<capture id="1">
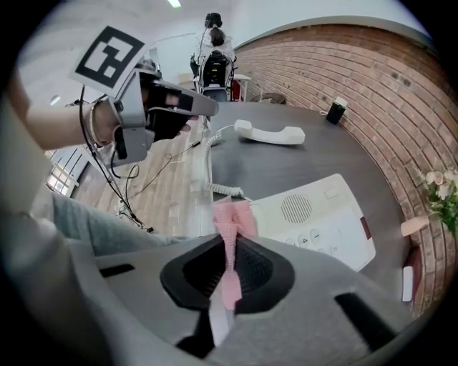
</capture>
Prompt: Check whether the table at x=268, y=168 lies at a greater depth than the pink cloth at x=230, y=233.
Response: yes

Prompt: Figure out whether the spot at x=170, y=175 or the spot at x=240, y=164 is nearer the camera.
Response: The spot at x=240, y=164 is closer to the camera.

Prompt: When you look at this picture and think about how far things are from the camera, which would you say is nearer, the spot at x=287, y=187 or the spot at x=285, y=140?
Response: The spot at x=287, y=187, I think.

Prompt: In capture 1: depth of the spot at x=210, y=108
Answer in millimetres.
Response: Somewhere near 142 mm.

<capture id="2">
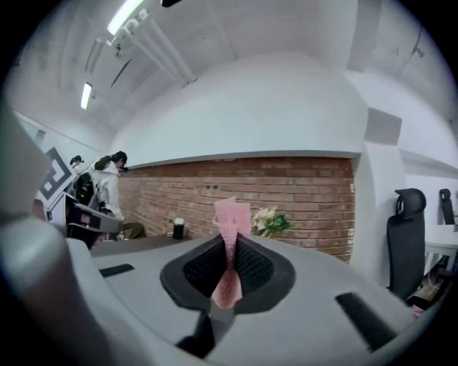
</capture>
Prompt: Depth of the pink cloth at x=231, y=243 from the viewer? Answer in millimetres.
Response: Somewhere near 94 mm.

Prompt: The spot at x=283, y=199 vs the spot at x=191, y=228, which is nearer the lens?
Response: Going with the spot at x=283, y=199.

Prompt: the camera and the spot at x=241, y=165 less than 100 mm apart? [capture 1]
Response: no

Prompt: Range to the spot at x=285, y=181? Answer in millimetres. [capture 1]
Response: Depth: 222 mm.

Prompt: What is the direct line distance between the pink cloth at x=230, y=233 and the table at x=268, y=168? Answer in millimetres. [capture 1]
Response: About 187 mm.

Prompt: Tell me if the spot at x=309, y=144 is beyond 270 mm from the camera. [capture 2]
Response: yes

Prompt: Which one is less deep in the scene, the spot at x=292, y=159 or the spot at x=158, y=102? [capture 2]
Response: The nearer one is the spot at x=292, y=159.

